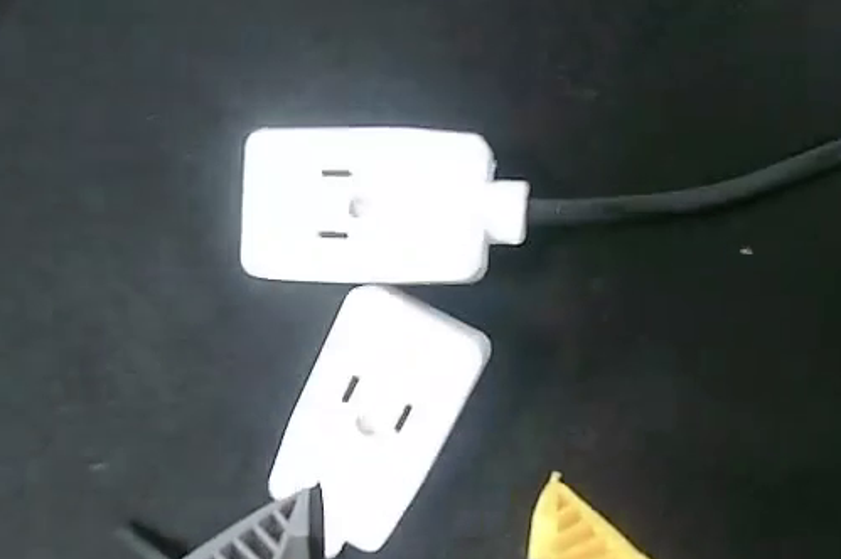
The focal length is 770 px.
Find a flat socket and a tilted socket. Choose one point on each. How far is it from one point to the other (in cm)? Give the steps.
Flat socket: at (368, 204), depth ≈ 15.4 cm
Tilted socket: at (380, 411), depth ≈ 15.3 cm
Difference in the image plane ≈ 4.2 cm
Depth difference = 15.4 - 15.3 = 0.1 cm
Straight-line distance = √(difference in the image plane² + depth difference²) = √(4.2² + 0.1²) = 4.2 cm
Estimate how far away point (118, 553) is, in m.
0.194
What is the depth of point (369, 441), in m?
0.155
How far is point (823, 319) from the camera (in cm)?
15.1
